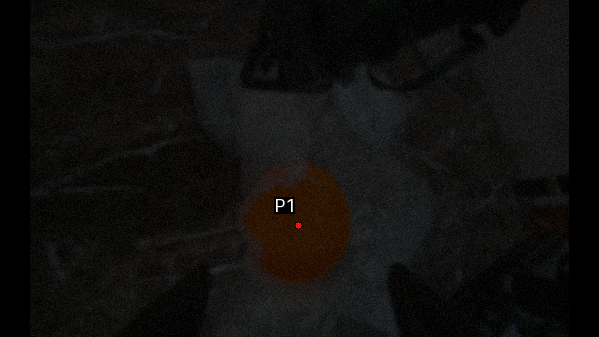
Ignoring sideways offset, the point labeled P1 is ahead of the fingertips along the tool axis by 5.7 inches.
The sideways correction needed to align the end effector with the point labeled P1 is 0.1 inches to the right.
